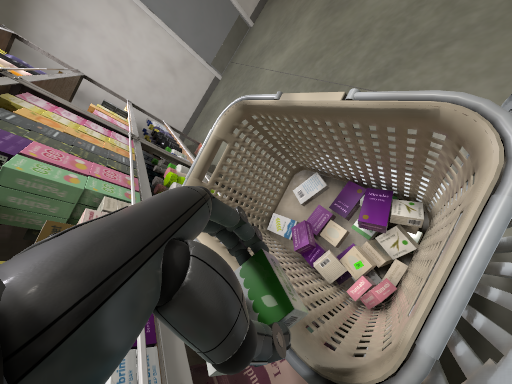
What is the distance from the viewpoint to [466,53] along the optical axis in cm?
89.8

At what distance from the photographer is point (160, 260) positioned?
0.074 m

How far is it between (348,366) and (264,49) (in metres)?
2.792

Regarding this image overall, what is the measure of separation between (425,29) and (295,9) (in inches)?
63.28

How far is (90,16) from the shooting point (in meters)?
2.083

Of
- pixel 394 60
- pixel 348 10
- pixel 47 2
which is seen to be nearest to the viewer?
pixel 394 60

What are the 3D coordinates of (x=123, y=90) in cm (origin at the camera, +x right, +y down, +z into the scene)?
(-164.8, -126.3, 248.3)

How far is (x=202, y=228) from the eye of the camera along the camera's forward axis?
12.0 cm

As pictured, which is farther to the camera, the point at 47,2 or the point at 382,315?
the point at 47,2

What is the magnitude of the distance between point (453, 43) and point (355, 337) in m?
1.382

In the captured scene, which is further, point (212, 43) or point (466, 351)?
point (212, 43)

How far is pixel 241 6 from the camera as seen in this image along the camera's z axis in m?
2.686

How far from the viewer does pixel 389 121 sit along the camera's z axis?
287 mm

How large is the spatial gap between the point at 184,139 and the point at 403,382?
3322 mm

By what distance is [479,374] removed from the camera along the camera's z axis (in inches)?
6.79

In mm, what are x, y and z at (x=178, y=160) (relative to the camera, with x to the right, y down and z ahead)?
(-415, -169, 1070)

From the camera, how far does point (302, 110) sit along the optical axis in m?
0.382

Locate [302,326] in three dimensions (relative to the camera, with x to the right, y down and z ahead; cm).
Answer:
(6.5, 18.9, 28.0)

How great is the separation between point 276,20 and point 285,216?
8.875 ft

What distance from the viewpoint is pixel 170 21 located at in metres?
2.407

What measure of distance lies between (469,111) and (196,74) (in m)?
3.196

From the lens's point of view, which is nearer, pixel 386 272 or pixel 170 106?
pixel 386 272

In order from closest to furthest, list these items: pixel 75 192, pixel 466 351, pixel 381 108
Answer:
pixel 466 351
pixel 381 108
pixel 75 192
